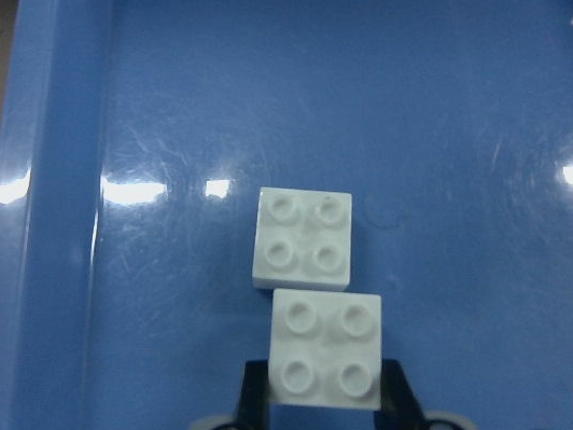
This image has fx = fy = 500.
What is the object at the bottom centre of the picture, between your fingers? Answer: A white toy block
Checking: how far is the spot at pixel <142, 261> from my camera right now (centimeters)? Just the number. Answer: 18.2
How much distance separates the camera from the held block seen at <325, 350> (centimeters)? Just the number. Answer: 14.4
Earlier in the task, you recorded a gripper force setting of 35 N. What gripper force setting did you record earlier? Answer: I recorded a gripper force setting of 35 N.
Please tell me the depth of the loose block seen at <303, 239> as seen from the camera. Answer in centimeters. Just the number. Answer: 16.6
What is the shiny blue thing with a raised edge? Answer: It looks like a blue plastic tray.
I'd like the distance from the camera to the spot at pixel <565, 189>. Answer in centimeters. Just the number. Answer: 19.5
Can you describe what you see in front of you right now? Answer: I'm looking down at a glossy blue surface with a raised edge along the left. Two white toy blocks, each with four round studs, are in view, and the nearer one is between my dark gripper fingers. Bright light reflections show on the blue surface.
